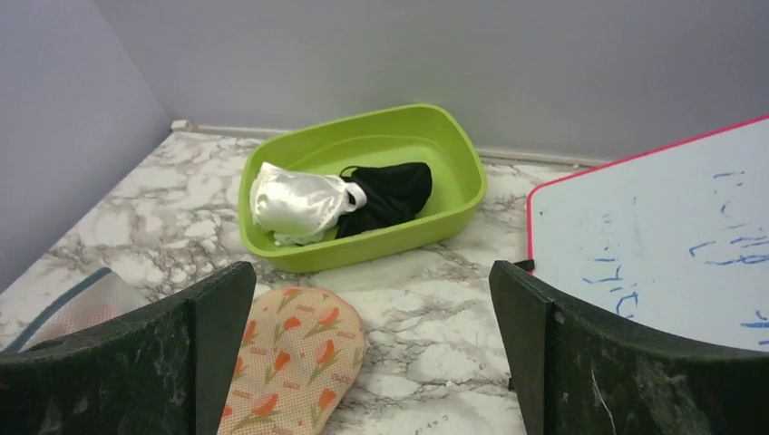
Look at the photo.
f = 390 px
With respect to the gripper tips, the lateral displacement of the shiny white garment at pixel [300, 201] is 114 mm left.
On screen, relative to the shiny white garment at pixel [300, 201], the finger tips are lower.
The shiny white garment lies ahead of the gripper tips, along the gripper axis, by 302 mm.
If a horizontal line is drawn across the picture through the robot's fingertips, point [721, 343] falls below it.
